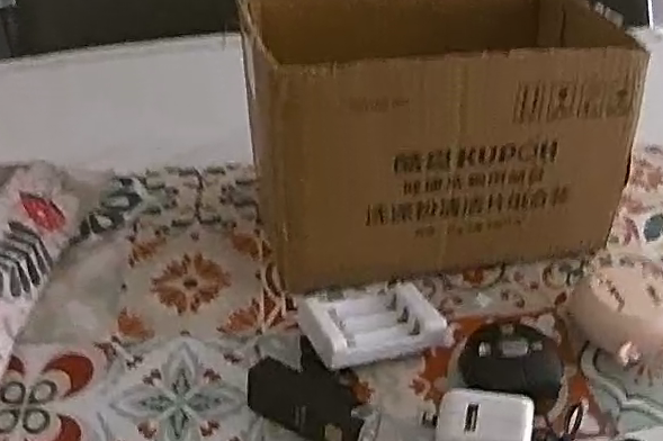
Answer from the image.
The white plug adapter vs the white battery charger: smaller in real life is the white plug adapter.
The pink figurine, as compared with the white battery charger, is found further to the right in the image.
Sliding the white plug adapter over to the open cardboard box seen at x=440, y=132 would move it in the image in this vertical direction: up.
